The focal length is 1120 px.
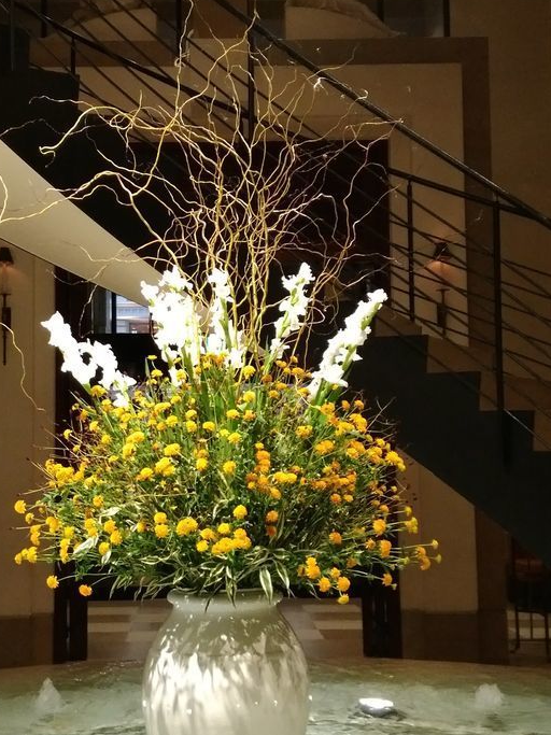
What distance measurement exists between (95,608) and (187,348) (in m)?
7.07

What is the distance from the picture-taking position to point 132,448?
2.43 m

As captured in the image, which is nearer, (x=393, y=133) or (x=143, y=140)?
(x=143, y=140)

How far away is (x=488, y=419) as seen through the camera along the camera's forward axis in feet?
13.1

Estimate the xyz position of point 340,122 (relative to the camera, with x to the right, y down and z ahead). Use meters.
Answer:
(0.37, -1.42, 6.52)

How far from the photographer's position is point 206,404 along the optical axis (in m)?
2.51

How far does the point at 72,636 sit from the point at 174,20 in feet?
14.0

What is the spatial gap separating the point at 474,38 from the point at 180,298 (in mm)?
4995

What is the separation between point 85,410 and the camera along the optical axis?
261 centimetres

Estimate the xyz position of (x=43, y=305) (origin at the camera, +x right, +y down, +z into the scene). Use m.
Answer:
(-1.40, -0.38, 6.72)

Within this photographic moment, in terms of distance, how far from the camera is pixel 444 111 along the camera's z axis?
6853 mm

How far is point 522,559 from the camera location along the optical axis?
314 inches

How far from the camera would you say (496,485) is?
12.9 feet

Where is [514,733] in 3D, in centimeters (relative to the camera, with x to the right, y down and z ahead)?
(74, 114, 355)

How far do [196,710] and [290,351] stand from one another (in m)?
2.66

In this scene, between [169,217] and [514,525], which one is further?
[169,217]

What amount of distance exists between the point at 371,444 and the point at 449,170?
14.2 feet

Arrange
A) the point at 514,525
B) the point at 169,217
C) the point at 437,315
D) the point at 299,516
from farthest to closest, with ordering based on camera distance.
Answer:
the point at 437,315, the point at 169,217, the point at 514,525, the point at 299,516

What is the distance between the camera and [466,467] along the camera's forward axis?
13.2 ft

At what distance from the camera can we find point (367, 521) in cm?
260

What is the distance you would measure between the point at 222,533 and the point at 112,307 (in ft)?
23.1

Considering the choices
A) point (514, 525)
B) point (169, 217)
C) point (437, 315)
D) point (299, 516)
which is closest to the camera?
point (299, 516)

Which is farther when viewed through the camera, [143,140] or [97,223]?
[143,140]
